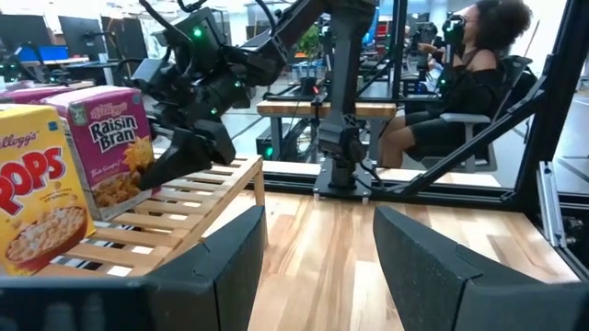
Looking at this photo, what's the depth of the person at (469, 83), in centimetres?
159.1 centimetres

Which of the two, the point at (98, 156) or the point at (508, 240), is further from the camera?
the point at (508, 240)

Say the depth of the point at (274, 234). I need it in centimetres.
56.0 centimetres

Which is at a greater distance from the camera, the point at (344, 276) or the point at (305, 231)?
the point at (305, 231)

Distance of the point at (570, 279) from camera < 20 centimetres? Write 1 for yes and 0 for no.
0

Work out how far the point at (317, 227) is from the camera's viewpoint. I need it in centimetres.
57.8 centimetres

